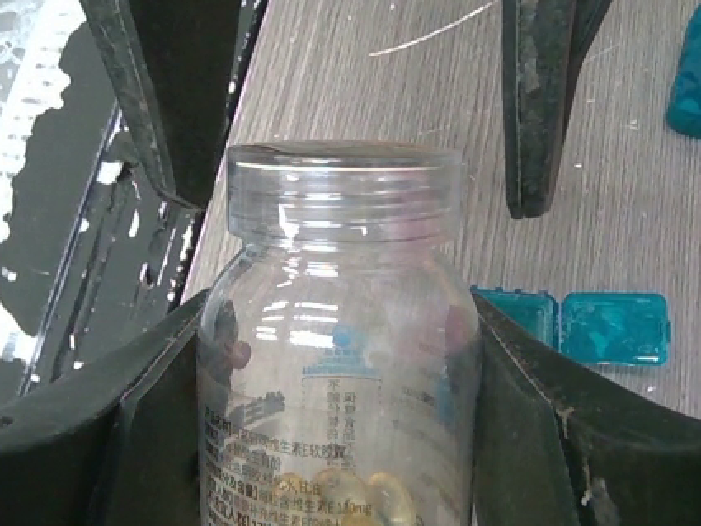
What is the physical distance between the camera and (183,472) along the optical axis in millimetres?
112

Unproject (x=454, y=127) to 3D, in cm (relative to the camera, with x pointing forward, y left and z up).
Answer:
(31.3, -5.1, 6.6)

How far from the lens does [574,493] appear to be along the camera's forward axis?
70 millimetres

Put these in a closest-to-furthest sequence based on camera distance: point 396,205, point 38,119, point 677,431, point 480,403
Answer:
point 677,431 → point 396,205 → point 480,403 → point 38,119

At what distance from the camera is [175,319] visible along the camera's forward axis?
4.85 inches

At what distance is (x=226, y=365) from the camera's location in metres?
0.102

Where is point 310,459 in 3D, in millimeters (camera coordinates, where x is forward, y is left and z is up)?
(97, 6, -29)

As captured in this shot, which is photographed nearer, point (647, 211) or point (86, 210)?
point (647, 211)

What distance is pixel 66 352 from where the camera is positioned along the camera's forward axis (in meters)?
0.310

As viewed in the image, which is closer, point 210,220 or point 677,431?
point 677,431

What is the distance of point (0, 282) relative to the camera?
321 mm

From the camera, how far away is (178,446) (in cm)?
10.8

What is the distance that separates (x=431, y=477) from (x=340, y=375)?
0.078 ft

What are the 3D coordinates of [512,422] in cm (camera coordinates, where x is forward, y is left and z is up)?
(9.6, -2.4, -2.3)

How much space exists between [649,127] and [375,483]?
263 mm

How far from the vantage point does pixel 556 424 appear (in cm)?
7.7

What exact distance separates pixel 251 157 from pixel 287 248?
0.050 ft

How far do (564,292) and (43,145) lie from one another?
272mm

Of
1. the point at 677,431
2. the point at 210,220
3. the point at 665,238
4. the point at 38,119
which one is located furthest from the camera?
the point at 38,119

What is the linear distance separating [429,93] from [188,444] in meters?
0.246

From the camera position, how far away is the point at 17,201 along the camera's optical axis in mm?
331

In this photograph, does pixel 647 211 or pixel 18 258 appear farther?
pixel 18 258
